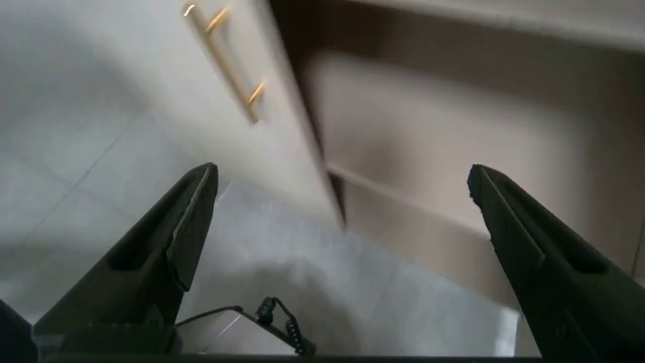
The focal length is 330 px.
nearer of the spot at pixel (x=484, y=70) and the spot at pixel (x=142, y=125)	spot at pixel (x=484, y=70)
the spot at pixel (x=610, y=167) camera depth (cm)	41.5
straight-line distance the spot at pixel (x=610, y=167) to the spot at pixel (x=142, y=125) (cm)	80.6
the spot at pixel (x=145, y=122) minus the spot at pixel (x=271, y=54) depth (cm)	39.9
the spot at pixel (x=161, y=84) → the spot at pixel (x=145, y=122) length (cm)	25.9
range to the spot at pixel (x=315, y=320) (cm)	79.3
